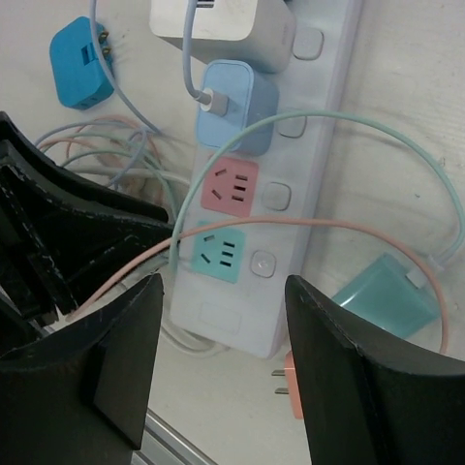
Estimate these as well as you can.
> To move the view from the light blue plug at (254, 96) over to the teal plug cube at (379, 295), should the frame pan left or right?
Right.
> If arms enter from the left and right edges of the photo and the nearer arm always does the grasp, should the left arm take the teal plug cube at (379, 295)?
No.
